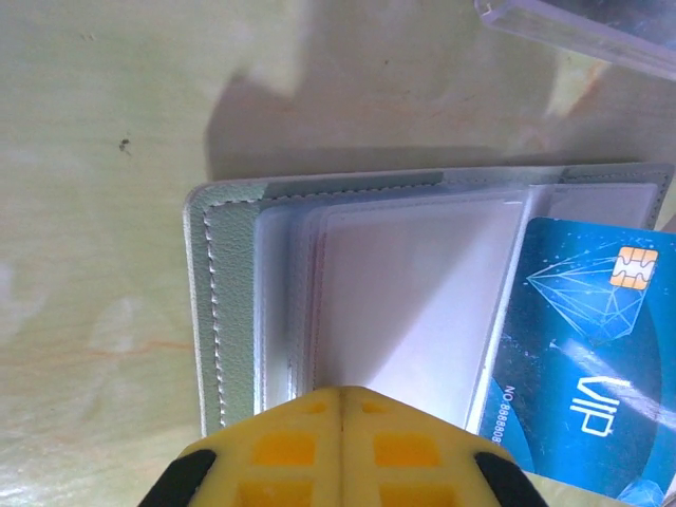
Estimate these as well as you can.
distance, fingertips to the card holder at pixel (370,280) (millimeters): 26
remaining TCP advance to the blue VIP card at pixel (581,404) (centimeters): 0.9
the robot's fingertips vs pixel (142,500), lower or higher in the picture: higher
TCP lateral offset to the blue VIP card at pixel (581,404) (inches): right: 2.5
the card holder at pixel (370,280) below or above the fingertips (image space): above
